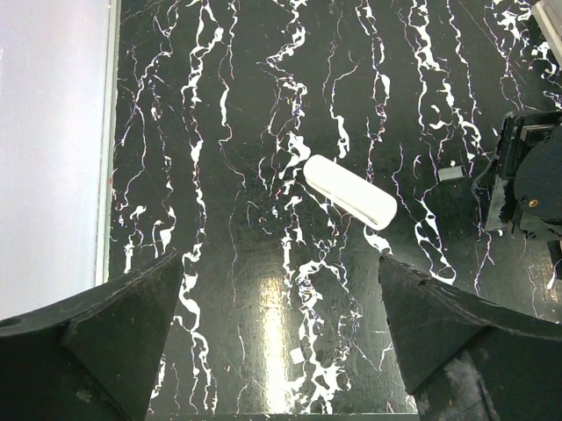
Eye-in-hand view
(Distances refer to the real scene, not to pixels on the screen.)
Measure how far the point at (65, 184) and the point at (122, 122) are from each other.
about 105 mm
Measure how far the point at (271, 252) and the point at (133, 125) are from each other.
about 245 mm
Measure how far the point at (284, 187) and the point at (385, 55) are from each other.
about 202 mm
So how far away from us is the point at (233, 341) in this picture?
about 377 mm
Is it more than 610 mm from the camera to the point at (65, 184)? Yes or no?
no
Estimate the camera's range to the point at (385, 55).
about 412 mm
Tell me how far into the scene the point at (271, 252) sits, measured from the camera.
about 389 mm
